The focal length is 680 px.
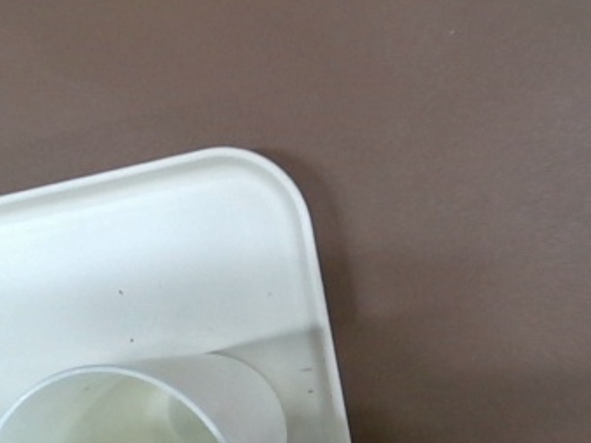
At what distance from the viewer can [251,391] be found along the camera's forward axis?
23.1 centimetres

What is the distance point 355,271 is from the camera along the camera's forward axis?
0.247m

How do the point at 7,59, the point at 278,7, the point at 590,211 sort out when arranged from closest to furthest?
the point at 590,211, the point at 278,7, the point at 7,59

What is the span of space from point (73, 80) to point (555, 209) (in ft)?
0.628

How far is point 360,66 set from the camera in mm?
248

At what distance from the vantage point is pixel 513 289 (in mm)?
234

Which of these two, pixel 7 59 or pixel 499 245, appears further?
pixel 7 59

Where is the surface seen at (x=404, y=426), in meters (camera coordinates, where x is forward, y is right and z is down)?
(0.241, 0.040, 0.075)

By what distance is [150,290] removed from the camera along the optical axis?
26.2 cm

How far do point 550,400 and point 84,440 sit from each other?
0.523 feet

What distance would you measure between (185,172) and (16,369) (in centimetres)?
10.7

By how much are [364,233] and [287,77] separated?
65 mm

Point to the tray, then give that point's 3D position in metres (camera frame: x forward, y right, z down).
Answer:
(80, 287), at (0.268, -0.084, 0.026)

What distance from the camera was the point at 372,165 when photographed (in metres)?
0.246

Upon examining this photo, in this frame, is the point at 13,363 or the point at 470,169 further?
the point at 13,363

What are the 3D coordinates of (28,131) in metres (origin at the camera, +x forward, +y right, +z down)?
(0.278, -0.108, -0.037)

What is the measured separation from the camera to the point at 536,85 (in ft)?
0.767

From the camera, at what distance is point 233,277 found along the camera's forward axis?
25.4cm
